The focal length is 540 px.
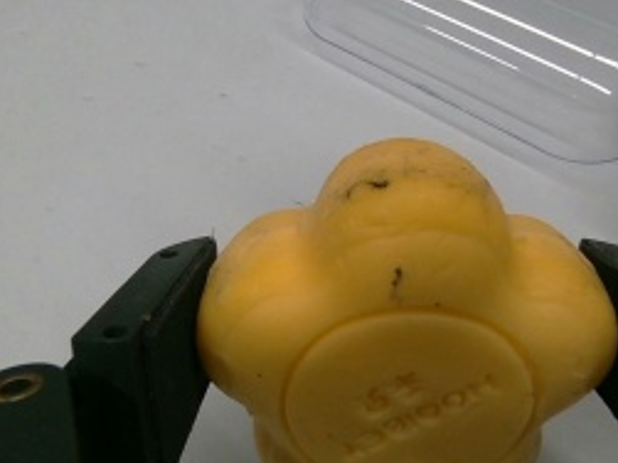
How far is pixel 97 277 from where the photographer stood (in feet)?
0.497

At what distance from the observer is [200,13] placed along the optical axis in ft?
0.696

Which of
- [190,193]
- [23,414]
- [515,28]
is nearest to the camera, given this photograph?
[23,414]

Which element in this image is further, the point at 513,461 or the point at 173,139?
the point at 173,139

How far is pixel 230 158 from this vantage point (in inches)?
6.72

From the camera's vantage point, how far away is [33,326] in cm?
14.5

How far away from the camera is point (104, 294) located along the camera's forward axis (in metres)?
0.148

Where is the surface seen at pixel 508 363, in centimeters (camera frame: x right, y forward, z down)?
(2.6, 6.7, 1.7)

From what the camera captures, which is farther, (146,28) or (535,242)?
(146,28)

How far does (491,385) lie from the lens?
6.9 centimetres

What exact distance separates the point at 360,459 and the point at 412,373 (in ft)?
0.055

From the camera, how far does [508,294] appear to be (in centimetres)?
6.7

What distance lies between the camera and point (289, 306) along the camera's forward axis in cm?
6.9

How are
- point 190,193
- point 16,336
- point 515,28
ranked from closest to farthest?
1. point 16,336
2. point 190,193
3. point 515,28

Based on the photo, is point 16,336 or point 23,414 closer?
point 23,414

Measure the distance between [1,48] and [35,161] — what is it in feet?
0.208

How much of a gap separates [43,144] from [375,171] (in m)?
0.149

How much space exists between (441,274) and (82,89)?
0.170m

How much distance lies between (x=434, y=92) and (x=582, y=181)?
0.056 meters

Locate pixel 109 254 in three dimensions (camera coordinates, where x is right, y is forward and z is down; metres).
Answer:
(-0.056, 0.155, 0.007)

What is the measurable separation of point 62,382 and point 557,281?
6.5 centimetres

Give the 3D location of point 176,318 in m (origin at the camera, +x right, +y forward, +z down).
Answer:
(-0.019, 0.078, 0.013)

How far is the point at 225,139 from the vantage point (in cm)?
17.5
